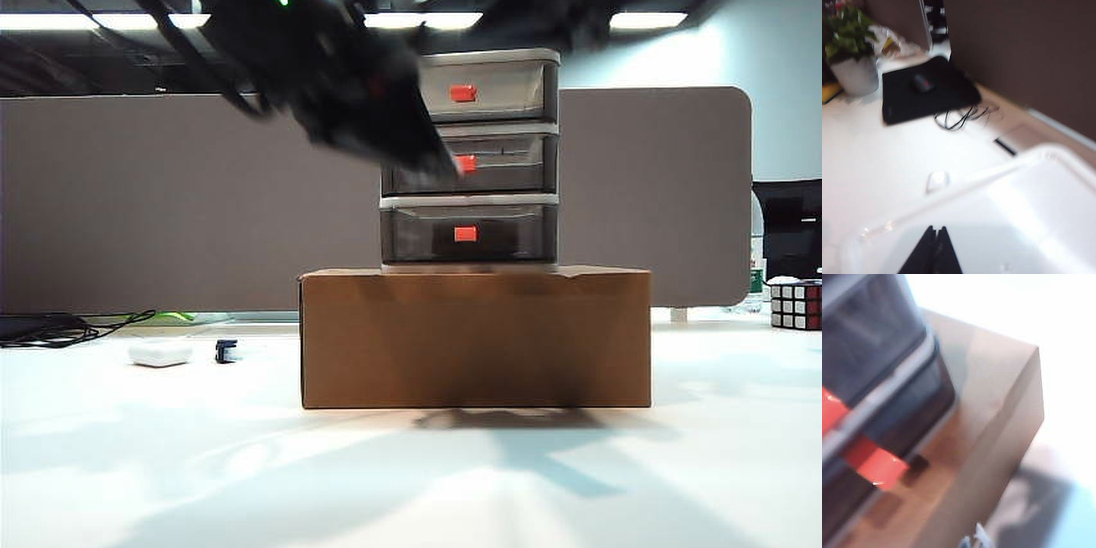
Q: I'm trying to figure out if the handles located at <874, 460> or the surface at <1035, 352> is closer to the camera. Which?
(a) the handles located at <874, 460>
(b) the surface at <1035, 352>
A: (a) the handles located at <874, 460>
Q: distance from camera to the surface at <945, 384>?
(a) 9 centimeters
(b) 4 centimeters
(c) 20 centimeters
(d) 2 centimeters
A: (c) 20 centimeters
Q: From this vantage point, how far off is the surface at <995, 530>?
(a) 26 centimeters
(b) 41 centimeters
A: (a) 26 centimeters
